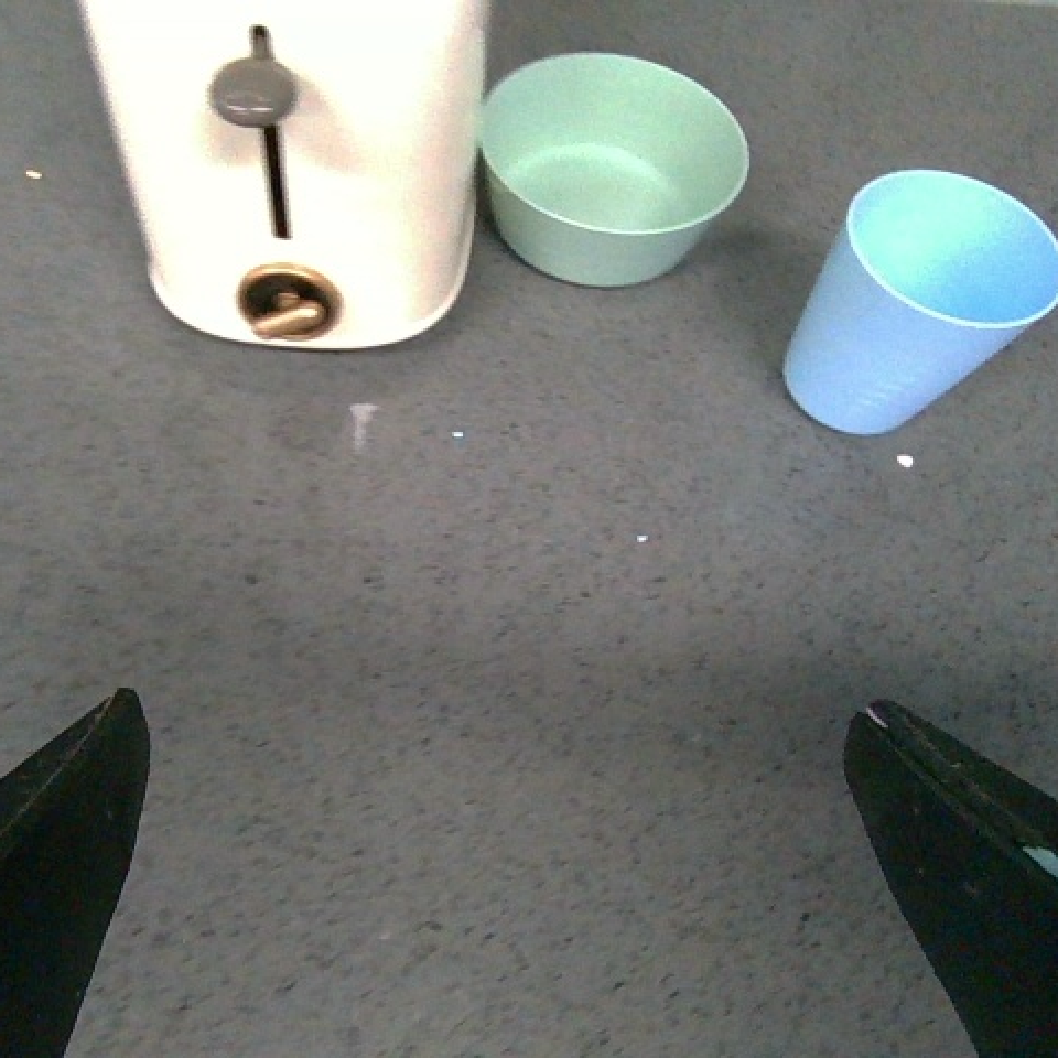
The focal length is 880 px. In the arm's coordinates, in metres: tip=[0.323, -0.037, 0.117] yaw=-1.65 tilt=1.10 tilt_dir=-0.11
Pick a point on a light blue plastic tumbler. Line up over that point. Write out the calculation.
Light blue plastic tumbler: pixel (944, 265)
Going straight down, the gripper lands at: (389, 961)
Offset right in the picture ~ 0.211 m
Offset up in the picture ~ 0.246 m
Picture right, in the arm's axes = (cos(yaw), sin(yaw)) = (cos(-1.65), sin(-1.65)) = (-0.079, -0.997)
Picture up, in the arm's axes = (-sin(yaw), cos(yaw)) = (0.997, -0.079)
Move = offset right * picture right + offset up * picture up = 0.211 * (-0.079, -0.997) + 0.246 * (0.997, -0.079) = (0.229, -0.230) m
Target = tip + move = (0.323, -0.037) + (0.229, -0.230) = (0.552, -0.267) m
Distance to move = sqrt(0.229**2 + (-0.230)**2) = 0.325 m
Already lined up (within 0.02 m)? 0.325 >= 0.02, so no
